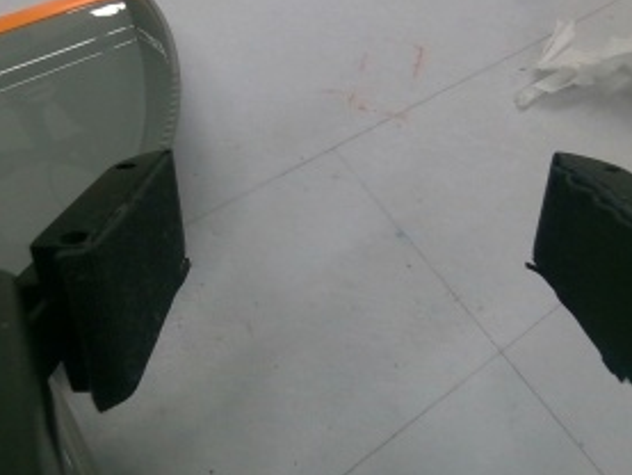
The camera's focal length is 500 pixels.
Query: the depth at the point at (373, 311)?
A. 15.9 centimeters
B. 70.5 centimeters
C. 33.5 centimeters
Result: A. 15.9 centimeters
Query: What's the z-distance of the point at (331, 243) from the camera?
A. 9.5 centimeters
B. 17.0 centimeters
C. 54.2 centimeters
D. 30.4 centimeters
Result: B. 17.0 centimeters
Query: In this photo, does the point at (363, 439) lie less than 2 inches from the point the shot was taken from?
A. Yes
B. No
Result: B. No
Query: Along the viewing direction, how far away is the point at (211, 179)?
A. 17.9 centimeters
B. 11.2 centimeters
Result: A. 17.9 centimeters
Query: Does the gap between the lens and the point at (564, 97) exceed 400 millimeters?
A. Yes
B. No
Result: B. No
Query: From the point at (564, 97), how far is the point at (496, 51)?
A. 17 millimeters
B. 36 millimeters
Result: B. 36 millimeters
